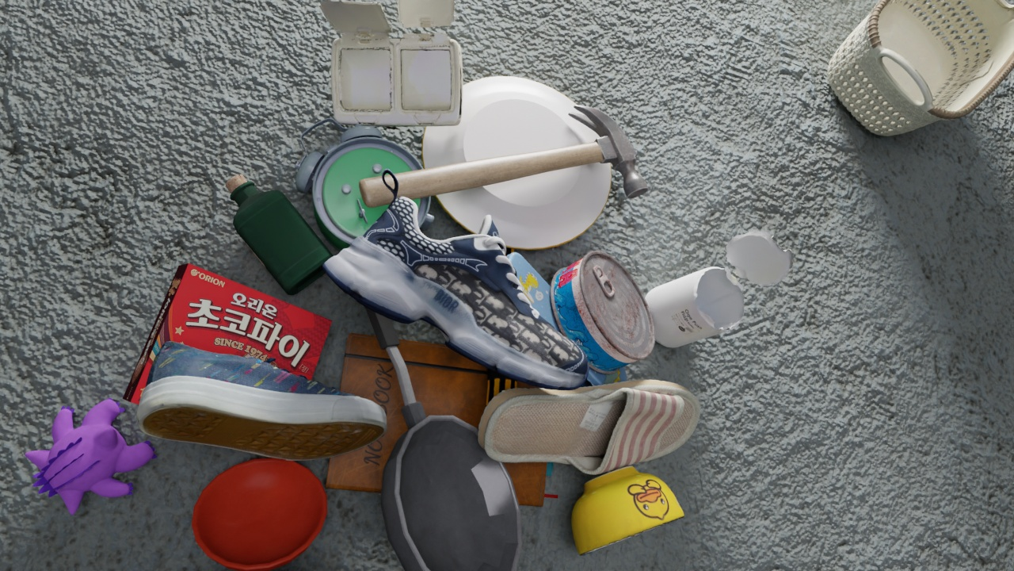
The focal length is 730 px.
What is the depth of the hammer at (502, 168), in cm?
79.6
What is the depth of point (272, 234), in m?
0.729
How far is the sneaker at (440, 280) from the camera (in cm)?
69.1
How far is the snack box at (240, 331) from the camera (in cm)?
71.0
